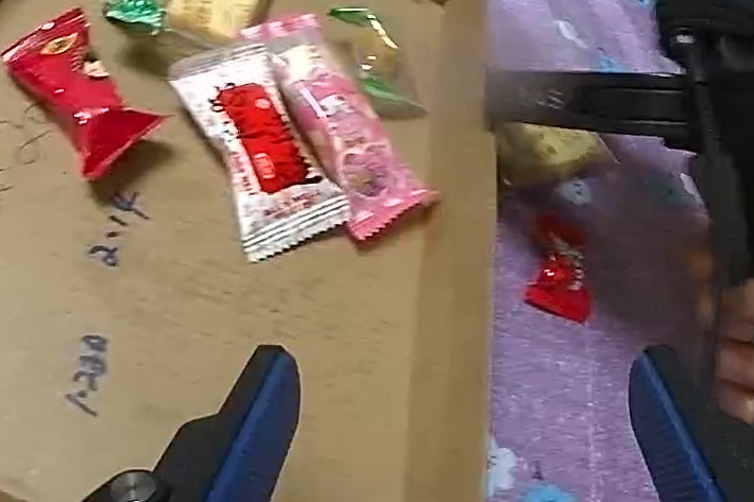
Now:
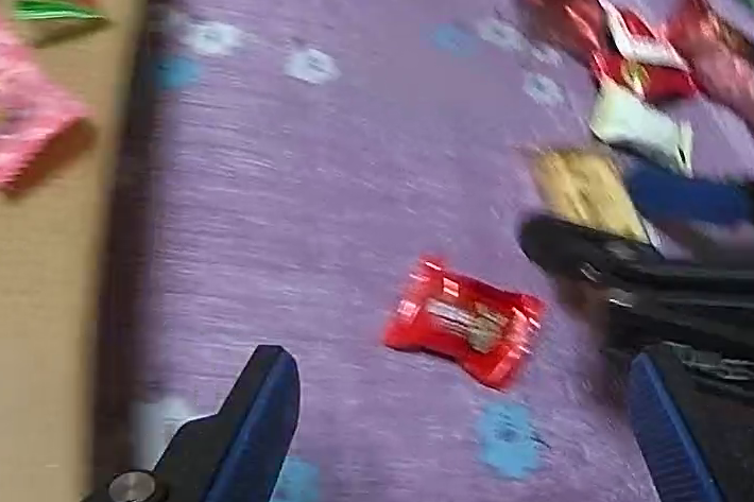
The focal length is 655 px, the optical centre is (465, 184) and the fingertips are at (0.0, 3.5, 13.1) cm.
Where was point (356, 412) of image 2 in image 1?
[600, 463]
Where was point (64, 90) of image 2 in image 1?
[409, 169]
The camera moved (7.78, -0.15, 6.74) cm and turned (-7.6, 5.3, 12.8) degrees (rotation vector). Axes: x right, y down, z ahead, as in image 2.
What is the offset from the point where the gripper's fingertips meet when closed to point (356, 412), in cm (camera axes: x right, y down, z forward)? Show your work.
Match in image 1: (600, 463)
Lens distortion: too large to triangulate
Estimated depth: about 17.1 cm
Right of the camera: about -3.0 cm
Down from the camera: about 6.3 cm
From the fingertips = (right, down, depth) - fingertips = (-3.0, 6.3, 17.1) - (0.0, 3.5, 13.1) = (-3.0, 2.8, 4.0) cm
Between the fingers? no
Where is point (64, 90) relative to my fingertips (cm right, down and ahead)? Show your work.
Match in image 1: (409, 169)
Lens distortion: too large to triangulate
Estimated depth: about 17.3 cm
Right of the camera: about -12.4 cm
Down from the camera: about -2.9 cm
From the fingertips = (right, down, depth) - fingertips = (-12.4, -2.9, 17.3) - (0.0, 3.5, 13.1) = (-12.4, -6.4, 4.2) cm
Between the fingers? no
